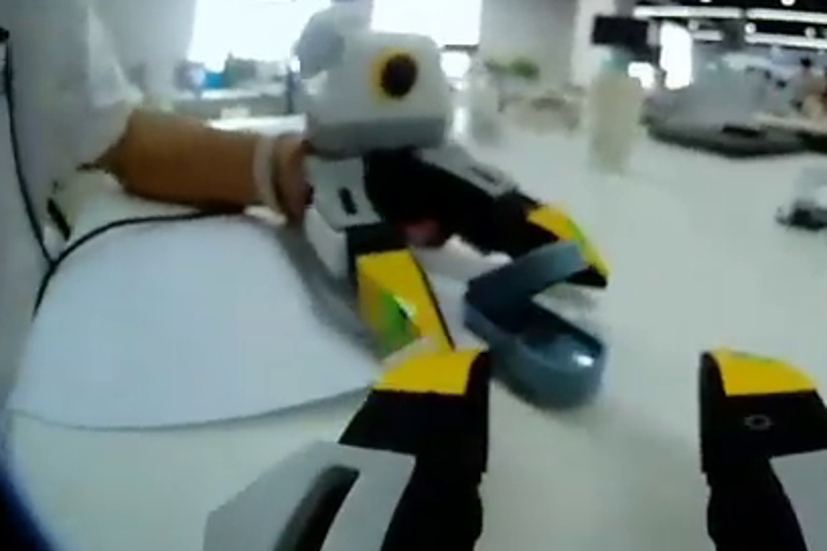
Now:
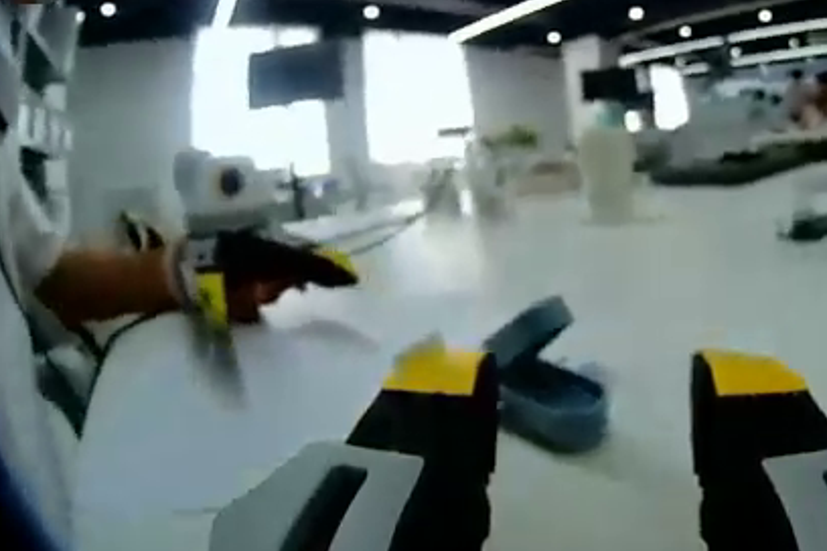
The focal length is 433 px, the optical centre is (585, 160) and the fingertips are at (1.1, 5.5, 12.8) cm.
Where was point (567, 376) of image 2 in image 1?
[562, 324]
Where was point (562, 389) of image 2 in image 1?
[555, 337]
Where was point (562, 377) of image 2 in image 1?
[556, 324]
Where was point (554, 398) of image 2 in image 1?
[545, 344]
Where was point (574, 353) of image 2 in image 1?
[571, 303]
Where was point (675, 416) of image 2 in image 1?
[668, 380]
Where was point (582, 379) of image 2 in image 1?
[578, 331]
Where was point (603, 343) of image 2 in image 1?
[600, 297]
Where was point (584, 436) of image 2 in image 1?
[578, 393]
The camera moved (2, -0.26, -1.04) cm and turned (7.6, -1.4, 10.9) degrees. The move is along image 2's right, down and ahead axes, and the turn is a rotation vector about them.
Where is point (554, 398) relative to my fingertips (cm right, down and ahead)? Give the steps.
In image 1: (545, 344)
Lens distortion: too large to triangulate
Estimated depth ≈ 15.0 cm
Right of the camera ≈ -1.2 cm
Down from the camera ≈ 9.3 cm
Offset = (right, down, depth) - fingertips = (-1.2, 9.3, 15.0) - (1.1, 5.5, 12.8) = (-2.3, 3.8, 2.2) cm
Would closing now pinch that exact spot? no
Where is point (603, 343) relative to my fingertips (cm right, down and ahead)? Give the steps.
In image 1: (600, 297)
Lens distortion: small
With the camera's turn undone = (600, 297) rotated by (-7.6, 1.4, -10.9) degrees = (644, 357)
Disparity in x = 644 - 603 = 41 px
Pixels from centre = 644 - 585 = 59 px
Depth = (focal length × move right - pixels from centre × move ahead) / disparity = (433 × 2 - 59 × (-1.04)) / 41 = (866 - (-61.36)) / 41 = 927.36 / 41 = 22.6 cm
Right of the camera ≈ 1.0 cm
Down from the camera ≈ 10.2 cm
Offset = (right, down, depth) - fingertips = (1.0, 10.2, 22.6) - (1.1, 5.5, 12.8) = (-0.1, 4.7, 9.8) cm
Would closing now pinch that exact spot? no
